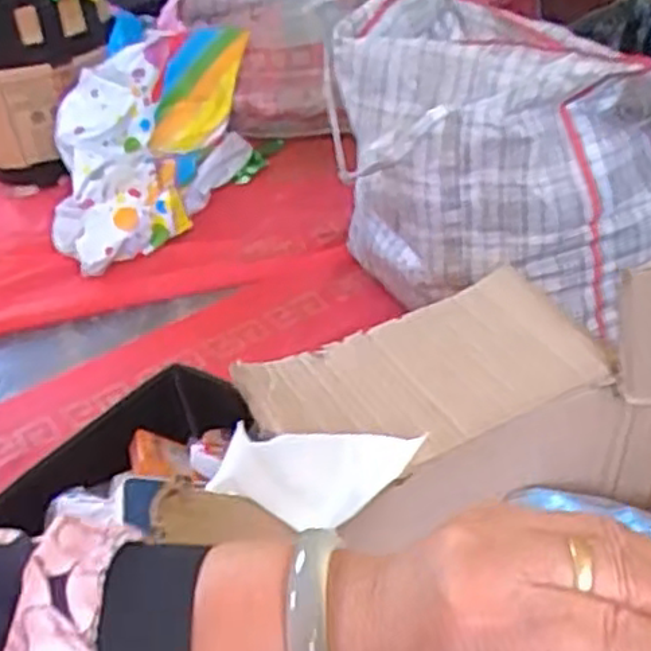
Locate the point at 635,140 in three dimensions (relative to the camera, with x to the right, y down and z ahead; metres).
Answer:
(0.385, -0.230, 1.040)

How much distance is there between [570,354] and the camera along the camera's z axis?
695 millimetres

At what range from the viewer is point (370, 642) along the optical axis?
275 millimetres

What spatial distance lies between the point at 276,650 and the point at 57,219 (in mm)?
1548

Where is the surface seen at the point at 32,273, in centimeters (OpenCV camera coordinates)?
(-52.7, -9.4, 155.3)

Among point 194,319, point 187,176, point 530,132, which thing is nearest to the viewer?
point 530,132

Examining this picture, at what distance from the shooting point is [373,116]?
1.08 metres

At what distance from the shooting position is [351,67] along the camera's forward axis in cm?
106.8

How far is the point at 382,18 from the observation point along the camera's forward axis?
3.585 ft

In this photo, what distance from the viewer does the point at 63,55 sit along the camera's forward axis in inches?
67.49

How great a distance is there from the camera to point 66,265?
1550 millimetres

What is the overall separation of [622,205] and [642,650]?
87.5cm

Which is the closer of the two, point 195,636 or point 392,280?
point 195,636

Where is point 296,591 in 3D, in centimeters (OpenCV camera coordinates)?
(-1.0, 9.6, 31.1)

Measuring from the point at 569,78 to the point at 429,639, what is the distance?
0.80 m

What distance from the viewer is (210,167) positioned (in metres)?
1.70

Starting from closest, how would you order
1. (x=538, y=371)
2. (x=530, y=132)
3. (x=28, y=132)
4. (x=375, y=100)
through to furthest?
1. (x=538, y=371)
2. (x=530, y=132)
3. (x=375, y=100)
4. (x=28, y=132)

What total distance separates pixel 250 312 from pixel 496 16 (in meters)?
0.61

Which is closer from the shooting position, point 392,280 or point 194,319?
point 392,280

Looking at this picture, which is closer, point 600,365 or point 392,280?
point 600,365

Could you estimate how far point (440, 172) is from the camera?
3.294 ft

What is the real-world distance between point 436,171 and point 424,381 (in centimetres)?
38.7

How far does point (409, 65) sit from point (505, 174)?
0.573ft
